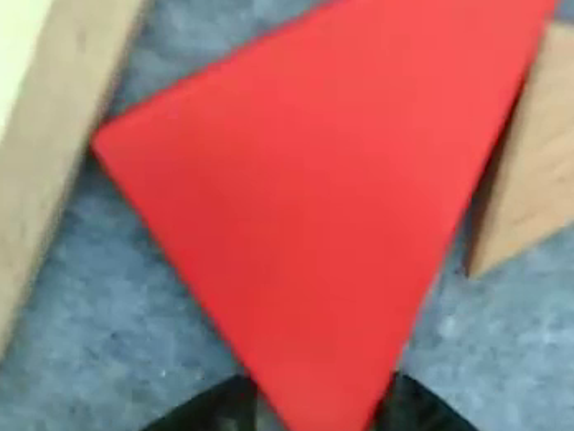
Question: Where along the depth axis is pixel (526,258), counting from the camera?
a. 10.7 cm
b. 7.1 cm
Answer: a

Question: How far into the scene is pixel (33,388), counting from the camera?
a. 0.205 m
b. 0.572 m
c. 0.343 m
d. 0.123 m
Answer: d

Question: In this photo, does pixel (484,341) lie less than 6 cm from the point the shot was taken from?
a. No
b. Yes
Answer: a

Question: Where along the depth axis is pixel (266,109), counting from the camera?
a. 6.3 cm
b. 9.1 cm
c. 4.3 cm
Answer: b

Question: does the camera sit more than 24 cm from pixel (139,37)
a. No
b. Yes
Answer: a

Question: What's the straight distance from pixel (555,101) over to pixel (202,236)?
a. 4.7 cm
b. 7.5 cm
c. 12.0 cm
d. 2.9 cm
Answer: a

